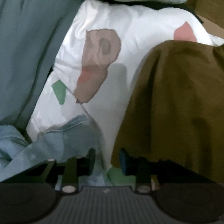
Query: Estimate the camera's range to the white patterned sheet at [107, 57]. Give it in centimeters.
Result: Maybe 21.8 centimeters.
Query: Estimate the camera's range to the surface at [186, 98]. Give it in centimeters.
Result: Maybe 17.4 centimeters.
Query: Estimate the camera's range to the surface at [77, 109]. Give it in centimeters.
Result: Maybe 22.2 centimeters.
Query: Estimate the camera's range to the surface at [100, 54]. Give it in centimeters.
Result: Maybe 22.0 centimeters.
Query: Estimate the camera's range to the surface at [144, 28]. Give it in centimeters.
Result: Maybe 19.6 centimeters.
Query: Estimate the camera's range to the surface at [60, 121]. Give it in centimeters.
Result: Maybe 22.7 centimeters.
